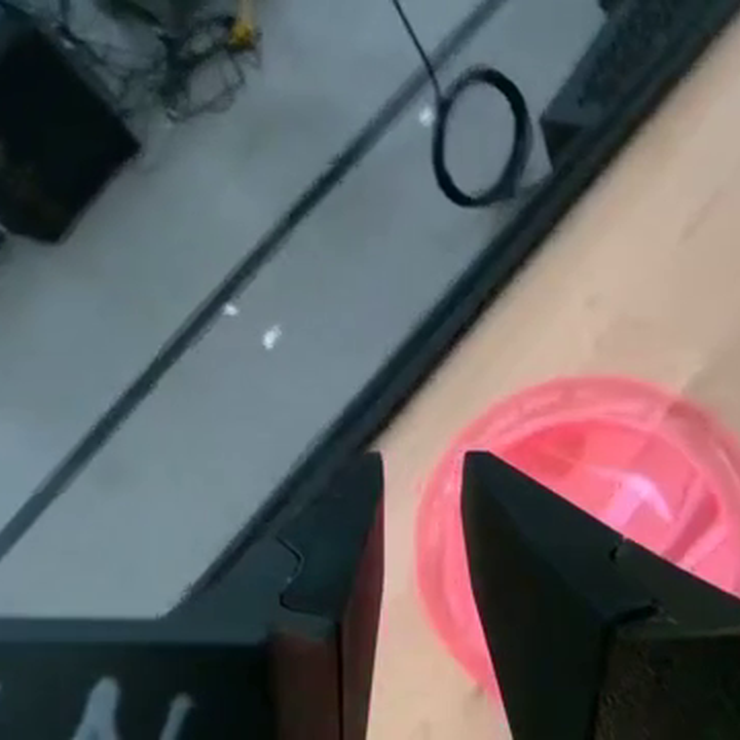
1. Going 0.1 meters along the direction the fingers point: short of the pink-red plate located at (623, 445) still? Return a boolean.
True
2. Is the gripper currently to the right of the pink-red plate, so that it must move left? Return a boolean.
False
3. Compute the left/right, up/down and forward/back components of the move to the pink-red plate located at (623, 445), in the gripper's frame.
0.114 meters right, 0.083 meters down and 0.189 meters forward
